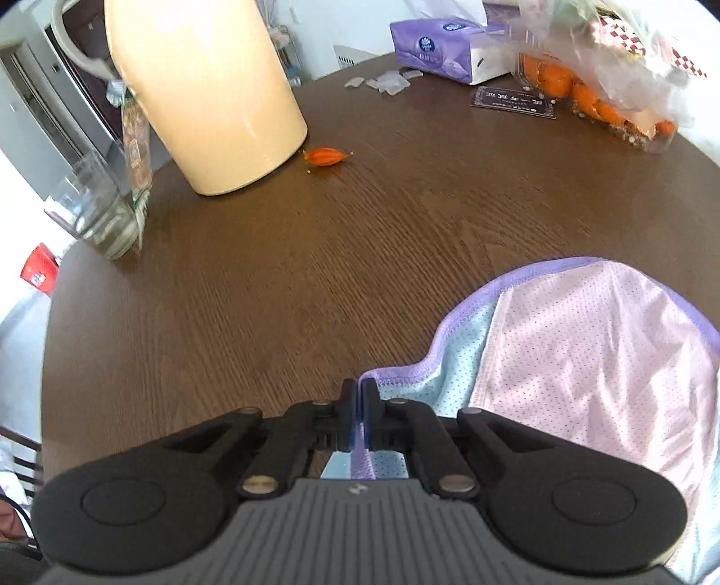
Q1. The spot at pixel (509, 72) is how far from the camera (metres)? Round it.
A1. approximately 0.31m

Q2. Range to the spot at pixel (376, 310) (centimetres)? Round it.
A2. approximately 19cm

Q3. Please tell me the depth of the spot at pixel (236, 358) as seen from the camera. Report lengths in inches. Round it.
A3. approximately 8in

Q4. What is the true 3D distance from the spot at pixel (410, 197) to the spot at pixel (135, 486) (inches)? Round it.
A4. approximately 9in

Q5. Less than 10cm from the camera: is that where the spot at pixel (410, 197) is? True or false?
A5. false

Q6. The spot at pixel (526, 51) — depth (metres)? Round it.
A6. approximately 0.25m

